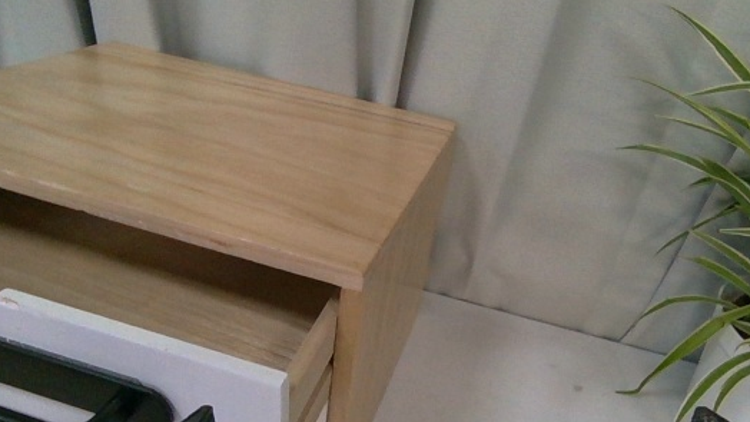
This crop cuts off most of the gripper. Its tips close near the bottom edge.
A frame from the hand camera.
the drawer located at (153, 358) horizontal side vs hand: left
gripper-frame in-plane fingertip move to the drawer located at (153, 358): left 114 mm; down 79 mm
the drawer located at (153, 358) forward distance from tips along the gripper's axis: 124 mm
